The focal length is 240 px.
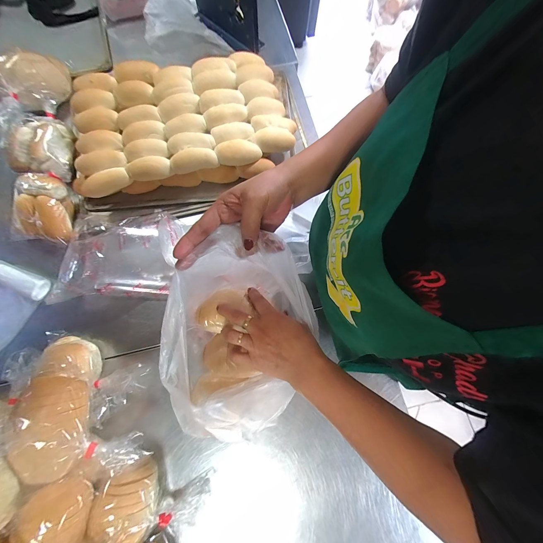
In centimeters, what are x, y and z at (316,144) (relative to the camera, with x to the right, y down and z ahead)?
(5.9, -16.4, 31.4)

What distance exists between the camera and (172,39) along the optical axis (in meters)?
0.58

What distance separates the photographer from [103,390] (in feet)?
1.26

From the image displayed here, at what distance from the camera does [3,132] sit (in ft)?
1.62

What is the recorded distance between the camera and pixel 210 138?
473 millimetres

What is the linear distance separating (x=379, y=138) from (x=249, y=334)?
10.46 inches

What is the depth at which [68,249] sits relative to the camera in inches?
17.75

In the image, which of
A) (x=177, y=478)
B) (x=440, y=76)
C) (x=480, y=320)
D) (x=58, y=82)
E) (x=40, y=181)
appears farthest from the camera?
(x=58, y=82)

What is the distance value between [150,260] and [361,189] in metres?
0.39

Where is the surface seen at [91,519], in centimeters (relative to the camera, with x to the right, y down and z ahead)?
(-25.3, 34.9, 34.1)

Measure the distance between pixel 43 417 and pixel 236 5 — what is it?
2.865 ft

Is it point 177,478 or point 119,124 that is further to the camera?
point 119,124

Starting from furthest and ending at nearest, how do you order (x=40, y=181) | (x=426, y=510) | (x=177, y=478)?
(x=40, y=181), (x=177, y=478), (x=426, y=510)

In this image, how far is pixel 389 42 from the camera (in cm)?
140.9

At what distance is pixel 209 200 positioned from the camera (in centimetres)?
51.3

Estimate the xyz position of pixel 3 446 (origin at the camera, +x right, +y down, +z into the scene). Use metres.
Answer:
(-0.310, 0.203, 0.281)

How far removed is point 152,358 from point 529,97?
1.758 ft

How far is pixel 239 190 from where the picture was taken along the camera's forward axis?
27.5 cm

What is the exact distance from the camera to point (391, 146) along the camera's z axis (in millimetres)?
202

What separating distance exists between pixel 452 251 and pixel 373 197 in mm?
78

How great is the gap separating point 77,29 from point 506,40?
0.94m

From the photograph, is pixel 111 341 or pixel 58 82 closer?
pixel 111 341

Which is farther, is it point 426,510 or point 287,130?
point 287,130
